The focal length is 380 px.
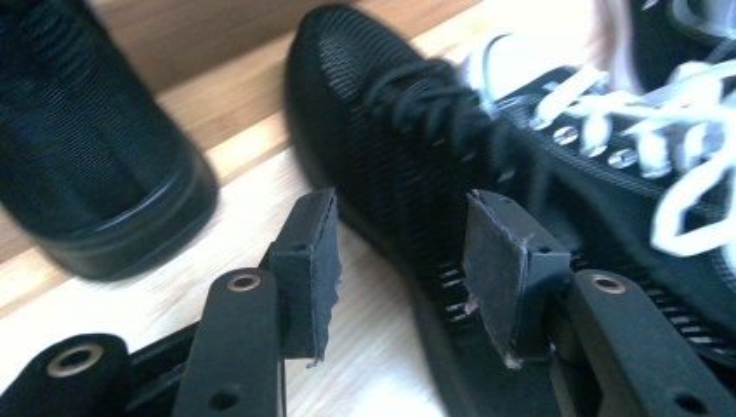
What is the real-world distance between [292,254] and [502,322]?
49mm

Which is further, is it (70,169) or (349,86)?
(349,86)

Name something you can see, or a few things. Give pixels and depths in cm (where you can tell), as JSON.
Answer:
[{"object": "mesh shoe", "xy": [391, 113]}, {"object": "twin", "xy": [89, 141], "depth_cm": 12.9}]

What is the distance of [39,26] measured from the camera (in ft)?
0.36

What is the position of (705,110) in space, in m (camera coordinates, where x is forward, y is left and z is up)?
(0.179, -0.162, 0.047)

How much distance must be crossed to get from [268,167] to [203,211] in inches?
2.34

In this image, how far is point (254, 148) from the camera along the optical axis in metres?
0.23

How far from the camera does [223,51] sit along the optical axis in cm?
26.2

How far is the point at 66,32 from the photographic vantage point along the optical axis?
116mm

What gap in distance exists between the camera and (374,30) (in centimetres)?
21.0

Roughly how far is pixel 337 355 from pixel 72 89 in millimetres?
155

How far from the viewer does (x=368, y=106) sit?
17.1 cm

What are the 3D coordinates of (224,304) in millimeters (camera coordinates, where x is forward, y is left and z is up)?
(66, 25, -17)

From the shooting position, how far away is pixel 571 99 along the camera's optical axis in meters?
0.22

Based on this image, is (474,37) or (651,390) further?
(474,37)

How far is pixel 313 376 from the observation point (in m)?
0.19

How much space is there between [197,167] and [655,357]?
0.579ft

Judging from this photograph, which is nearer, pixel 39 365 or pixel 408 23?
pixel 39 365
